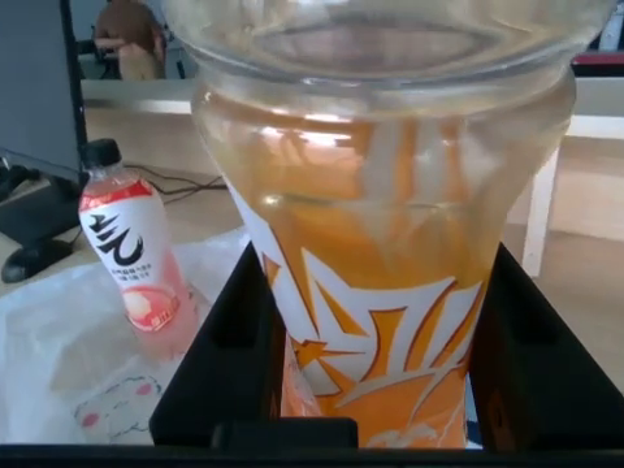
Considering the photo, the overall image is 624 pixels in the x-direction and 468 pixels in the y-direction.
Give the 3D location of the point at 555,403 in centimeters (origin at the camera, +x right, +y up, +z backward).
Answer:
(3.7, -2.6, -6.3)

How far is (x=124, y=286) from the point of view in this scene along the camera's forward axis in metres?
0.386

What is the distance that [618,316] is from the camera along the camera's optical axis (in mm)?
363

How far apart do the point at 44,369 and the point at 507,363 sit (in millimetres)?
428

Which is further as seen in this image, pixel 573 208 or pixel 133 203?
pixel 573 208

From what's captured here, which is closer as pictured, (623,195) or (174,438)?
(174,438)

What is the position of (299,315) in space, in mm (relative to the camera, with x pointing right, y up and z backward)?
(-2, -15, -82)

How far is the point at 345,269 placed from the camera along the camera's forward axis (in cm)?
7.3

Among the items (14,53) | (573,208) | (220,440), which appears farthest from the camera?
(14,53)

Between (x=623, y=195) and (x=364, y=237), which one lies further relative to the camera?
(x=623, y=195)

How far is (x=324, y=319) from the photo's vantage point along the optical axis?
7.9 centimetres

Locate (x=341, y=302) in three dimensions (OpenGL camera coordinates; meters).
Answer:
(0.005, -0.012, -0.076)

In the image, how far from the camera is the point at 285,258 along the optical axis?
77mm

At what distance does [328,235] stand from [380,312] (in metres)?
0.017

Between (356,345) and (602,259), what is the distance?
0.455 m

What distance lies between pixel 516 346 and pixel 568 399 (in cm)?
1.2

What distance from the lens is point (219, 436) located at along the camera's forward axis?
0.063 meters

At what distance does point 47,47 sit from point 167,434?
2.152 feet

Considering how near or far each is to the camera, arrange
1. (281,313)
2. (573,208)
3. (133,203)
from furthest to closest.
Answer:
(573,208) > (133,203) > (281,313)

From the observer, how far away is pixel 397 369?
0.275 feet

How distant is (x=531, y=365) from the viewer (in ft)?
0.230

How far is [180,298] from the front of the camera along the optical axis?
0.409 metres
